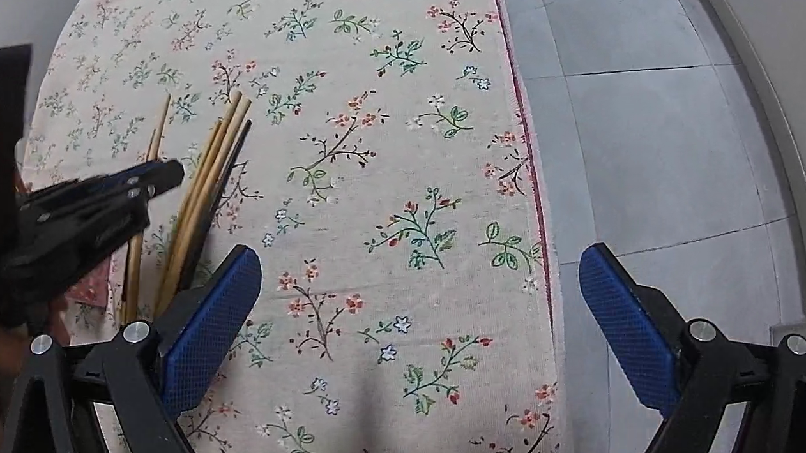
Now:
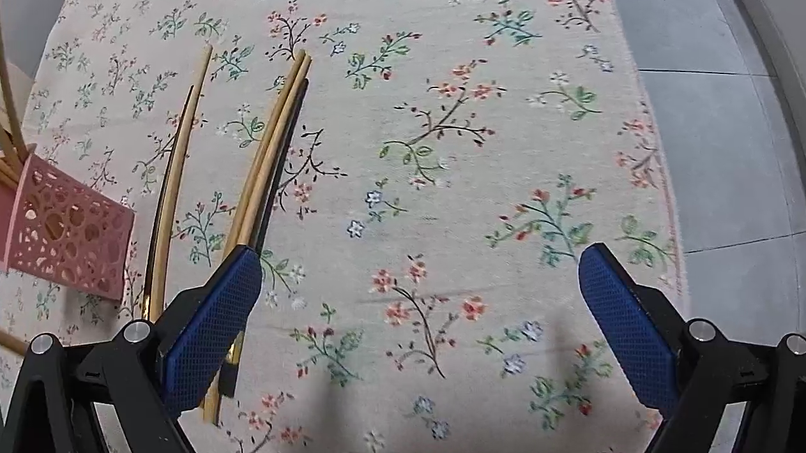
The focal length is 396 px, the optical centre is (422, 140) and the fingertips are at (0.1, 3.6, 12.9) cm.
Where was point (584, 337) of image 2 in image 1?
[449, 332]
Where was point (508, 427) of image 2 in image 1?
[386, 408]
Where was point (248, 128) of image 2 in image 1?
[195, 162]
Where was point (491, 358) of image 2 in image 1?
[369, 346]
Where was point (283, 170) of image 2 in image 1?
[220, 195]
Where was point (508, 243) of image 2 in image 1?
[382, 248]
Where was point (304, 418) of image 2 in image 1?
[234, 395]
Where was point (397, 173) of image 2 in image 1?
[299, 193]
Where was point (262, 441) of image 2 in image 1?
[206, 415]
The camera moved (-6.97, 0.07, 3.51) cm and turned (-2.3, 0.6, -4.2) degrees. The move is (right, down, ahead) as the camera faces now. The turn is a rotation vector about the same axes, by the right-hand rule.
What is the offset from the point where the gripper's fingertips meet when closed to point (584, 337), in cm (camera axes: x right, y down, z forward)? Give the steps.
Same point in image 1: (449, 332)
Lens distortion: too large to triangulate
Estimated depth ≈ 15.4 cm
Right of the camera ≈ 7.5 cm
Down from the camera ≈ 9.1 cm
Offset = (right, down, depth) - fingertips = (7.5, 9.1, 15.4) - (0.1, 3.6, 12.9) = (7.4, 5.5, 2.5) cm
Between the fingers? no
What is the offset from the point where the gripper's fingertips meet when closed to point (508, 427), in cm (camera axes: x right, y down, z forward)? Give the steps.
Same point in image 1: (386, 408)
Lens distortion: too large to triangulate
Estimated depth ≈ 14.1 cm
Right of the camera ≈ 3.9 cm
Down from the camera ≈ 13.0 cm
Offset = (right, down, depth) - fingertips = (3.9, 13.0, 14.1) - (0.1, 3.6, 12.9) = (3.8, 9.4, 1.2) cm
Between the fingers? no
